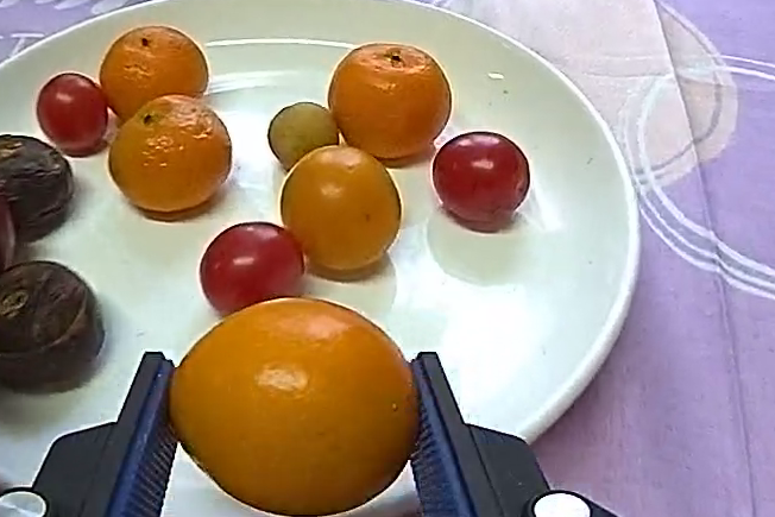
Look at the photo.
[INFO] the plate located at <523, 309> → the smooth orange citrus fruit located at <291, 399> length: 13.5 cm
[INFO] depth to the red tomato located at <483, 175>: 23.1 cm
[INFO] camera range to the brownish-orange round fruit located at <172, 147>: 24.3 cm
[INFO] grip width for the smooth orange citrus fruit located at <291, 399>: 3.4 cm
